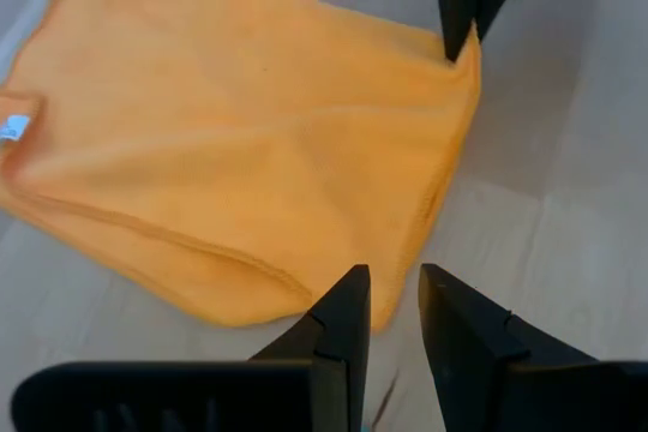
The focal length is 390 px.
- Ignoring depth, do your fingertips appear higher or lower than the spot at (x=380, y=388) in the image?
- Higher.
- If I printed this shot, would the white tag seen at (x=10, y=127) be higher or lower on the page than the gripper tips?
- Higher.
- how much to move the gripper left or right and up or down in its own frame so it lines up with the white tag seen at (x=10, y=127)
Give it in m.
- 0.229 m left / 0.027 m up.
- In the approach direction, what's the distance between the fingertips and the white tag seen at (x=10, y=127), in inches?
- Roughly 6.0 in.
